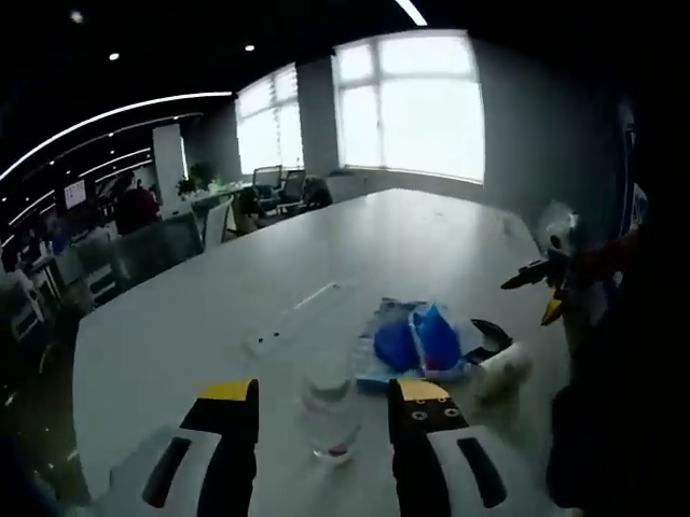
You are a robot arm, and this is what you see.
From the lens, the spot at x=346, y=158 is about 254.4 cm away.
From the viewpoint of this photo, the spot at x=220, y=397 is 7.6 cm away.
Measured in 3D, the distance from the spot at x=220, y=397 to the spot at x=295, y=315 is 38.7 cm.
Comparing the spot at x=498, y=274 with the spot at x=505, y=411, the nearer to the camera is the spot at x=505, y=411.
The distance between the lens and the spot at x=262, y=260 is 68.9 cm.
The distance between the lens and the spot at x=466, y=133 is 153.2 cm.
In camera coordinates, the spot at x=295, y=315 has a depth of 46.0 cm.
